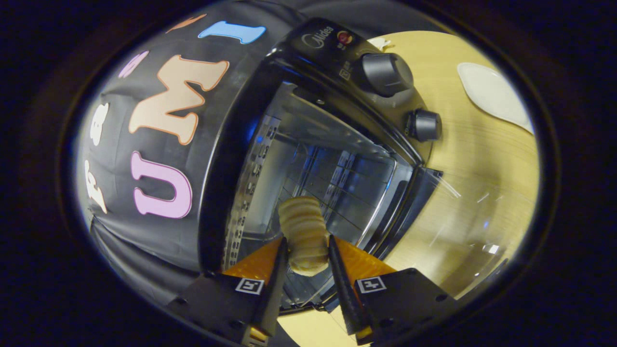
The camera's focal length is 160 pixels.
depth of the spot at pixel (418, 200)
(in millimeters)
129 mm
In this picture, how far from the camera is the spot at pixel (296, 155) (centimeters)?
27.3 cm
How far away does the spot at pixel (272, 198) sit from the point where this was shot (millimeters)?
277 mm
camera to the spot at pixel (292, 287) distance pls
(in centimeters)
17.4 cm
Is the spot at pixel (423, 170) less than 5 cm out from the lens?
no
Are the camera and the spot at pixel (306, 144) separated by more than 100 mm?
yes
